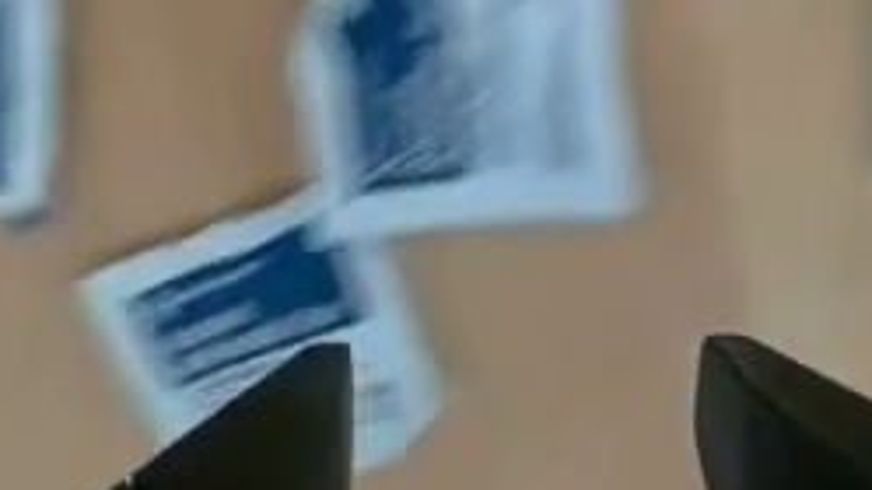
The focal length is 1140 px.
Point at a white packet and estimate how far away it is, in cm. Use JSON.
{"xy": [457, 57], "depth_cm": 16.8}
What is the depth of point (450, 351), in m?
0.187
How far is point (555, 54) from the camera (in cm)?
16.8
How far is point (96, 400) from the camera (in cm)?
19.2
